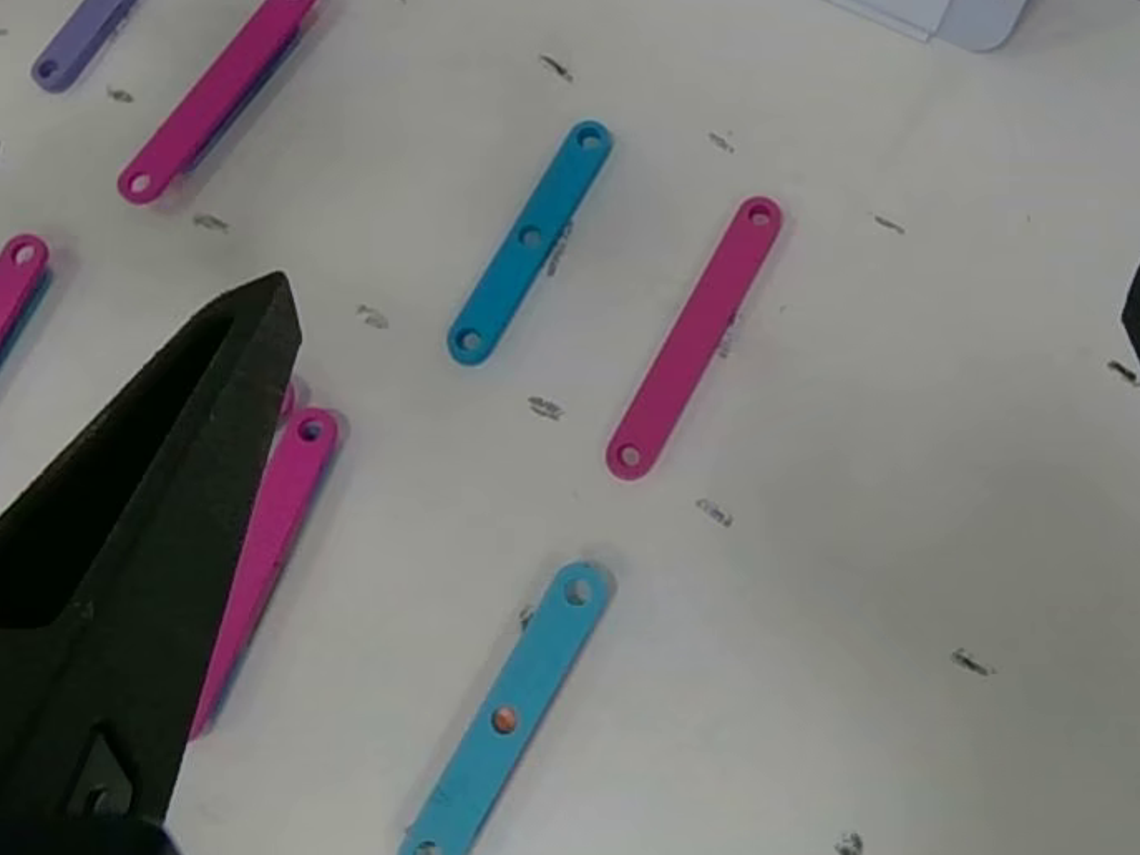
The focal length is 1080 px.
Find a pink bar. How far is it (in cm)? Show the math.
Location: (742, 251)
Edge pixels: (618, 477), (771, 199)
Size in pixels = sqrt((771 - 618)^2 + (477 - 199)^2) = 317 px
True size: about 13.1 cm
Depth = focal length * true size / size in pixels = 1080 * 13.1 / 317 = 44.6 cm
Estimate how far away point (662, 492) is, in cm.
40.8
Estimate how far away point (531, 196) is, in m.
0.449
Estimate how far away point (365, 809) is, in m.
0.377
